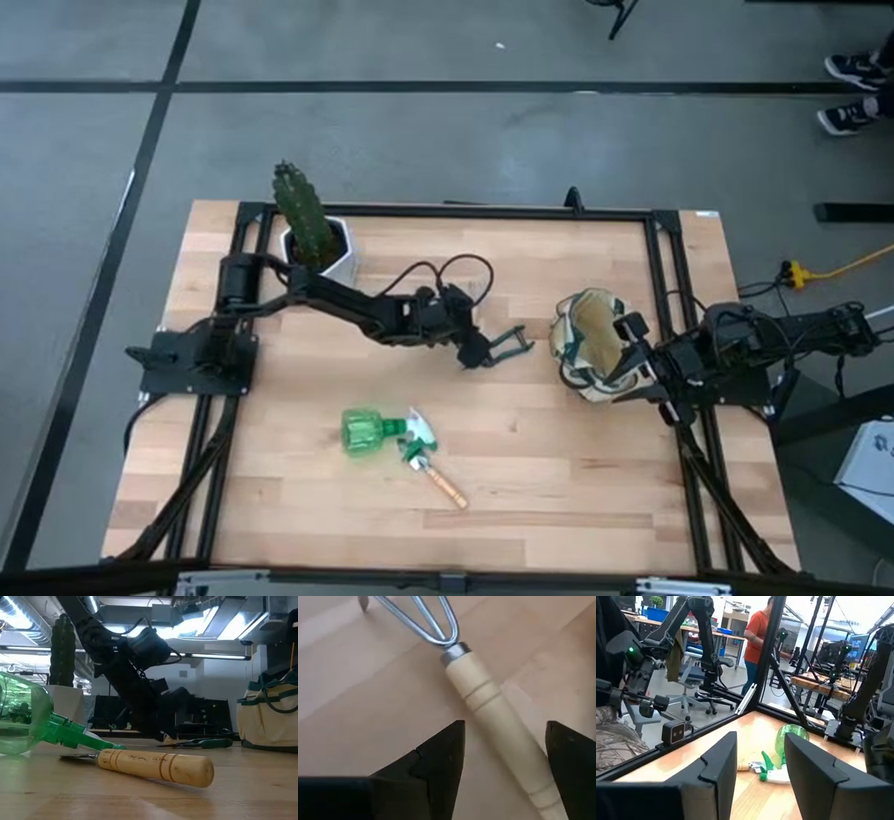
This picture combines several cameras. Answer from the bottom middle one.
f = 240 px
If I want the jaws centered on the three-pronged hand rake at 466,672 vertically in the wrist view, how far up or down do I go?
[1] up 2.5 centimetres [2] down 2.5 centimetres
1
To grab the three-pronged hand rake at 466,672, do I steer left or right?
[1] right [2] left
2
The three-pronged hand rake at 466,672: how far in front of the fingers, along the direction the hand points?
0.9 centimetres
